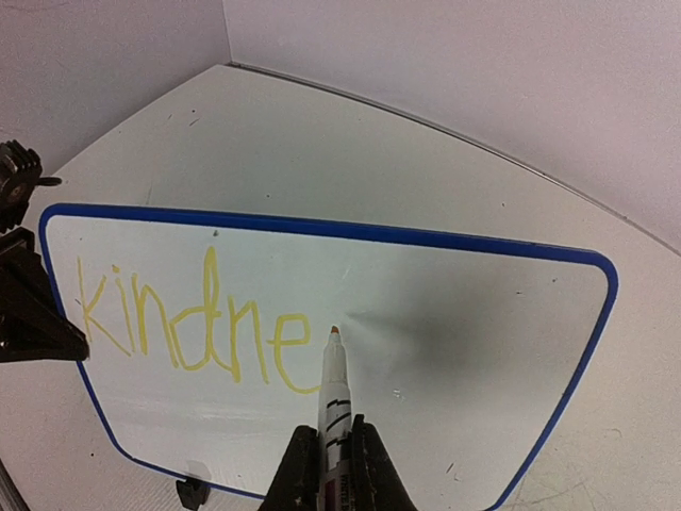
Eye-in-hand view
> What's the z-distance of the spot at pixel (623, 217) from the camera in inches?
about 17.3 inches
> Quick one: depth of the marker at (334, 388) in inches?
about 4.1 inches
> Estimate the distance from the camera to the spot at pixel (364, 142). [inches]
about 19.8 inches
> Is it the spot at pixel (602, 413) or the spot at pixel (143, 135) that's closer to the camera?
the spot at pixel (602, 413)
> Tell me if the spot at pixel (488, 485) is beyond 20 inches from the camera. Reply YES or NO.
NO
